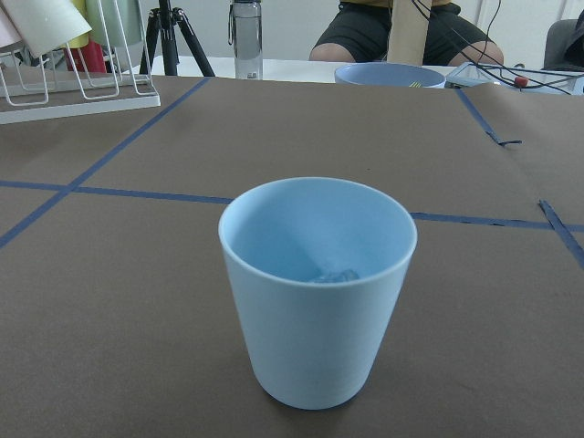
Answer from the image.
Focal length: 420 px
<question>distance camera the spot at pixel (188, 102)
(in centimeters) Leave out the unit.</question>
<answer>58.7</answer>
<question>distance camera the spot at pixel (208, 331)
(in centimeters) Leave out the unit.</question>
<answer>23.4</answer>
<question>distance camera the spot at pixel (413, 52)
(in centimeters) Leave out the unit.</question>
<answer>118.0</answer>
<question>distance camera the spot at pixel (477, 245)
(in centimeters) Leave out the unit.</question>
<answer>30.6</answer>
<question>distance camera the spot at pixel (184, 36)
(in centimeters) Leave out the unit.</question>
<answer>84.9</answer>
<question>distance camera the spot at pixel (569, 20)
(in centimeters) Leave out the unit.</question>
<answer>142.8</answer>
